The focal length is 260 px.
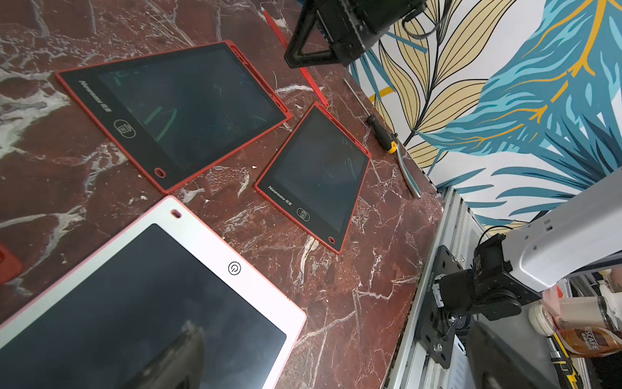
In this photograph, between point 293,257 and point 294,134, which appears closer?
point 293,257

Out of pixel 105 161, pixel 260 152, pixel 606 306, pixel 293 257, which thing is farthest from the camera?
pixel 606 306

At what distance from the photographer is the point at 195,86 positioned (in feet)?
1.138

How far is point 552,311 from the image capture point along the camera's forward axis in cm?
61.1

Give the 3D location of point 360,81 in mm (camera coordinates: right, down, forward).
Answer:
(131, -275, 668)

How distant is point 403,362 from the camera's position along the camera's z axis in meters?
0.351

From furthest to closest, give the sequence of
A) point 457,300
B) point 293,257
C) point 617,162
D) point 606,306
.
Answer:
point 606,306 > point 617,162 > point 457,300 > point 293,257

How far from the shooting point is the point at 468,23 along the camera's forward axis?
484 mm

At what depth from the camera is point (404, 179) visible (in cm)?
54.5

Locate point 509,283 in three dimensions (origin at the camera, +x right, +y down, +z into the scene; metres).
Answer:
(0.259, 0.108, 0.325)

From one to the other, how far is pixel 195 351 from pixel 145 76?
1.044ft

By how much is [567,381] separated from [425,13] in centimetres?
78.9

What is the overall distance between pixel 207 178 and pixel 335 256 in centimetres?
18.6

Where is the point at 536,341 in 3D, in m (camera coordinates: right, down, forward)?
(0.509, 0.310, 0.561)

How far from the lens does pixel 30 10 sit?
28.1 centimetres

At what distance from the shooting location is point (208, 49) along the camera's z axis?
383mm

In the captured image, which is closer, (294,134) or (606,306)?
(294,134)

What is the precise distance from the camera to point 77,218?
23.6 centimetres

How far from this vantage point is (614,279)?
2.999ft

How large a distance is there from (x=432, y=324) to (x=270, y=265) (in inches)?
10.82

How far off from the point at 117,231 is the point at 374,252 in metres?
0.318

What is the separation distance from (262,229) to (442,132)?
0.513 meters

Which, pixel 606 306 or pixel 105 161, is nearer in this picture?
pixel 105 161
